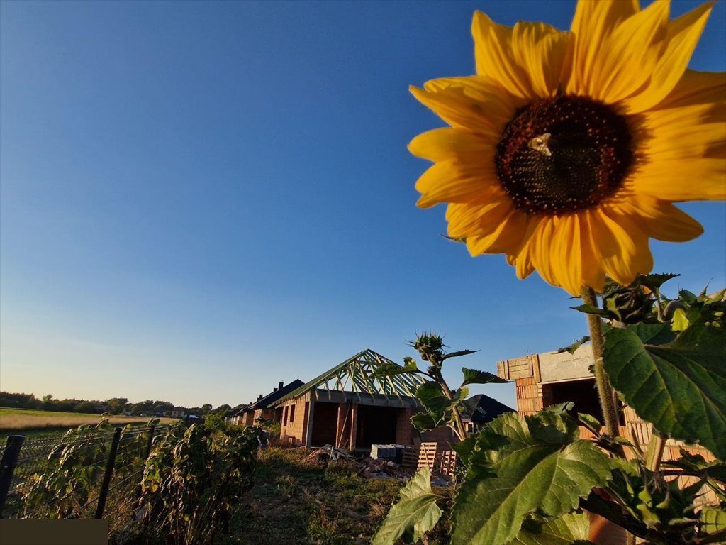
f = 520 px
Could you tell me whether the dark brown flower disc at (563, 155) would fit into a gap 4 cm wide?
no

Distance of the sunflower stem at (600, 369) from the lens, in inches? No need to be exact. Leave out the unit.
13

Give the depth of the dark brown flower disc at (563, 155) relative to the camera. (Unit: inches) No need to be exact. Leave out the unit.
13

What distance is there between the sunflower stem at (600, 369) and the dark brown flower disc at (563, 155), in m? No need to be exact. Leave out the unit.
0.14

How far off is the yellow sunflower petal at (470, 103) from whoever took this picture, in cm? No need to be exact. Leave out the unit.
31

